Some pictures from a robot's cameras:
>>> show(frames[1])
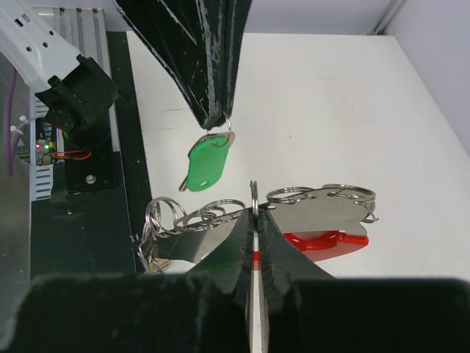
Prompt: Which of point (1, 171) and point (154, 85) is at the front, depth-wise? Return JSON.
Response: {"answer": "point (1, 171)"}

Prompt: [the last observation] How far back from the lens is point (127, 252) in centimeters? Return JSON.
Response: {"answer_cm": 46.4}

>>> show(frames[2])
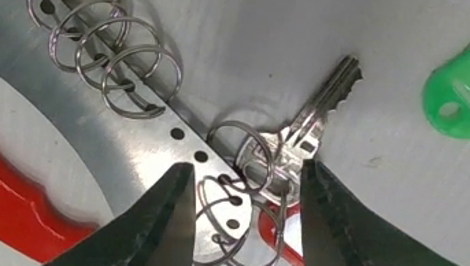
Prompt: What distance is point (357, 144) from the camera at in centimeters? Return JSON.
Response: {"answer_cm": 17.1}

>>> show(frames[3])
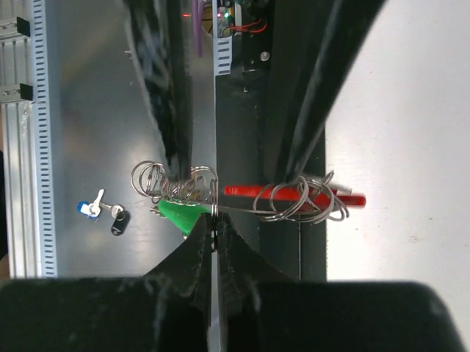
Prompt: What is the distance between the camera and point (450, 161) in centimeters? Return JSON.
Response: {"answer_cm": 42.6}

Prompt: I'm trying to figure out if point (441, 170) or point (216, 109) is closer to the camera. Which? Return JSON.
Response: {"answer": "point (441, 170)"}

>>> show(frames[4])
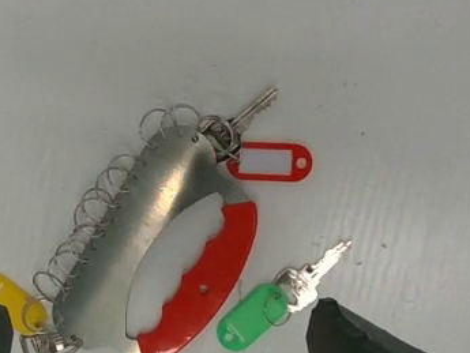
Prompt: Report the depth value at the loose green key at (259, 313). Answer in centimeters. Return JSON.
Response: {"answer_cm": 34.9}

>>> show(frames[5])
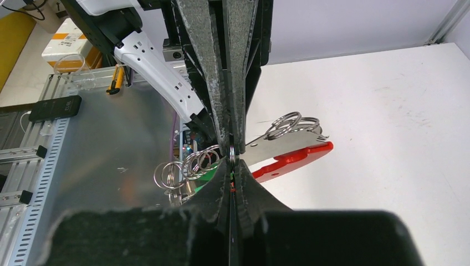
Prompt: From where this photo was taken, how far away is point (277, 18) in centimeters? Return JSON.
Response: {"answer_cm": 67.8}

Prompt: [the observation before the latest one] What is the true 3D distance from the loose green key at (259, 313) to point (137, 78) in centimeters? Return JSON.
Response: {"answer_cm": 15.9}

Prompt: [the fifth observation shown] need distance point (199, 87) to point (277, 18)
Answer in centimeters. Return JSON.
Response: {"answer_cm": 60.4}

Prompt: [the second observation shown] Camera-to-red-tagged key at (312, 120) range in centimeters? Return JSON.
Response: {"answer_cm": 16.8}

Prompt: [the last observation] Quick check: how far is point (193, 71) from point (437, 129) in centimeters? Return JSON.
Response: {"answer_cm": 69.1}

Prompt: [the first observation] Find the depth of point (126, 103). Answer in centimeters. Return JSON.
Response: {"answer_cm": 58.5}

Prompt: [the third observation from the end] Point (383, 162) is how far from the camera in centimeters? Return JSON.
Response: {"answer_cm": 44.6}

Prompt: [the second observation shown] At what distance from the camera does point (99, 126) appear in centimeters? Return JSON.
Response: {"answer_cm": 18.3}

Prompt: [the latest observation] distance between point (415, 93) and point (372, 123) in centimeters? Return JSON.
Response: {"answer_cm": 17.2}

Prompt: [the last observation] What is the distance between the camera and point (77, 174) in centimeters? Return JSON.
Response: {"answer_cm": 61.0}

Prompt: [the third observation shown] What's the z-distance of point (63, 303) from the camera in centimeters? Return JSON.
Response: {"answer_cm": 3.1}

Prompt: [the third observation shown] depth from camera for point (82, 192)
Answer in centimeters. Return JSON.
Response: {"answer_cm": 57.7}

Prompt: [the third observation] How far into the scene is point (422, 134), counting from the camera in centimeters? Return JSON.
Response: {"answer_cm": 43.2}

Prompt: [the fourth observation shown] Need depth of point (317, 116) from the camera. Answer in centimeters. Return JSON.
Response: {"answer_cm": 35.2}

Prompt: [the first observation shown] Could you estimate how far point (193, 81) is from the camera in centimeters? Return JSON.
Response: {"answer_cm": 15.0}

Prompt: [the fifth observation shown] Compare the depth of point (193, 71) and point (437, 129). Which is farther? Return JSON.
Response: {"answer": "point (437, 129)"}

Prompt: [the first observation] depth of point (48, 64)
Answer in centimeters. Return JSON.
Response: {"answer_cm": 40.6}

